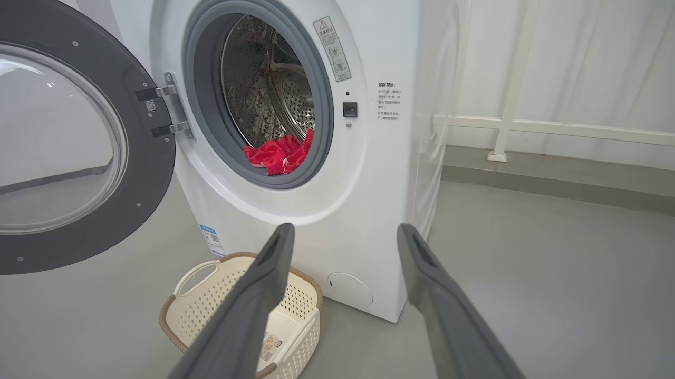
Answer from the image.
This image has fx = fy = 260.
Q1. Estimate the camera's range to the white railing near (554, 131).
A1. ~102.9 centimetres

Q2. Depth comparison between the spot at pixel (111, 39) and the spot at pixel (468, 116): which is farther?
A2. The spot at pixel (468, 116)

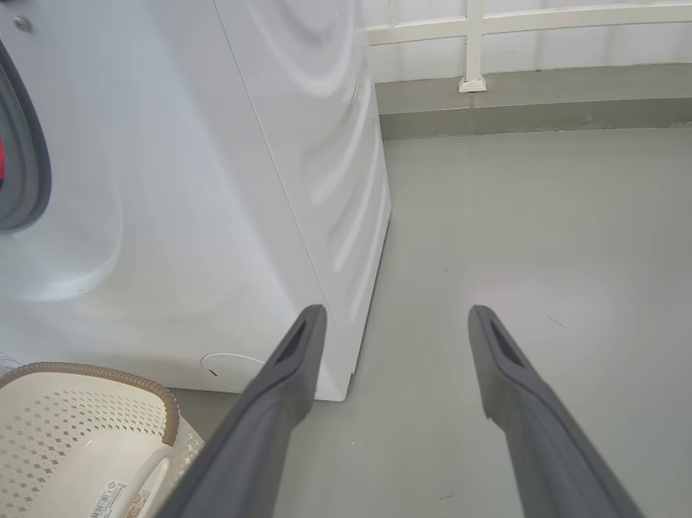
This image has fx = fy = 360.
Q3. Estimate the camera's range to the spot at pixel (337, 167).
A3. ~44.1 centimetres

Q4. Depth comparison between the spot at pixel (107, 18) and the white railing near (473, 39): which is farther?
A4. The white railing near (473, 39)

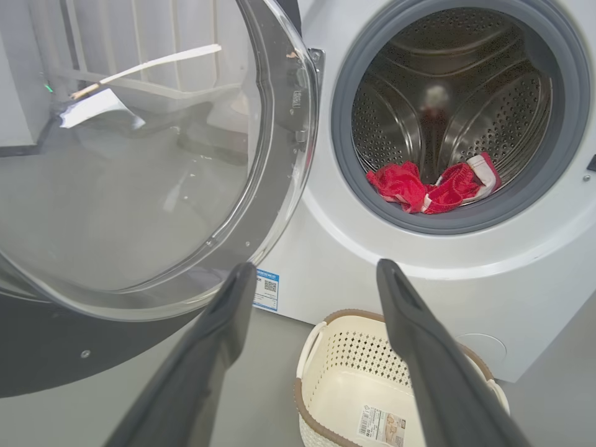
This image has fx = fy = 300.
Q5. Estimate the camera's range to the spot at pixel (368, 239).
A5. ~53.5 centimetres

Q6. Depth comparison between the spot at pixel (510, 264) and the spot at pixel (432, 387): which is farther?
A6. The spot at pixel (510, 264)

